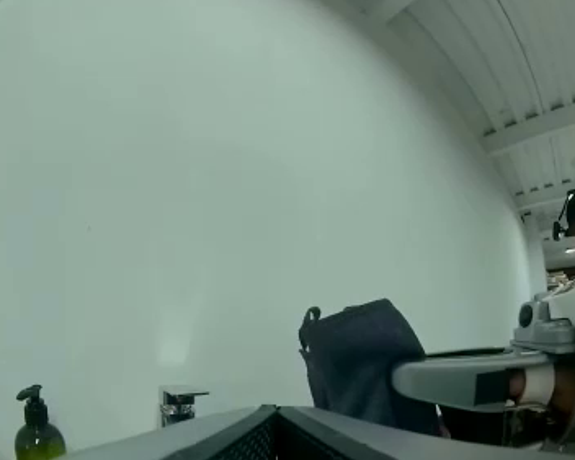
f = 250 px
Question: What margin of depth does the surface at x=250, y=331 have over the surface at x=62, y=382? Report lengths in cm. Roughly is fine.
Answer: about 17 centimeters

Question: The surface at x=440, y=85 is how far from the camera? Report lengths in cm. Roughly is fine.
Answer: about 172 centimeters

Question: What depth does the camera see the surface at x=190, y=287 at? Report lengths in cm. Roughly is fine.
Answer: about 34 centimeters

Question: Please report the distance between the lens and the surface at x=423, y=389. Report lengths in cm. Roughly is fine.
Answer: about 13 centimeters

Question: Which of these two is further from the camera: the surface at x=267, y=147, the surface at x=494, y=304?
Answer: the surface at x=494, y=304

